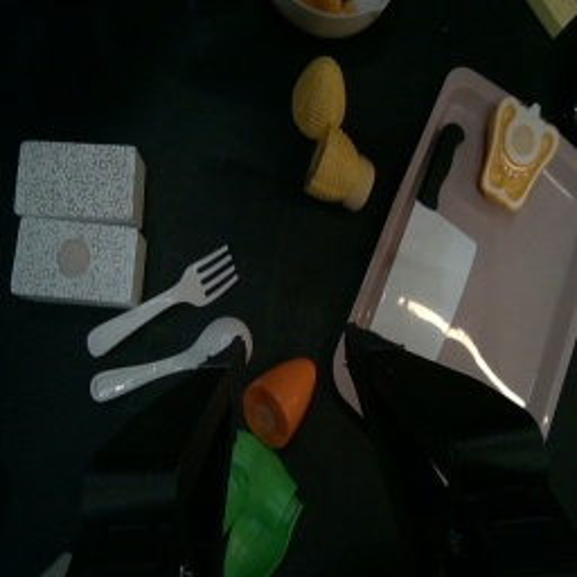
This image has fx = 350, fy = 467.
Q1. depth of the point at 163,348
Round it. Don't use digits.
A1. twenty-six centimetres

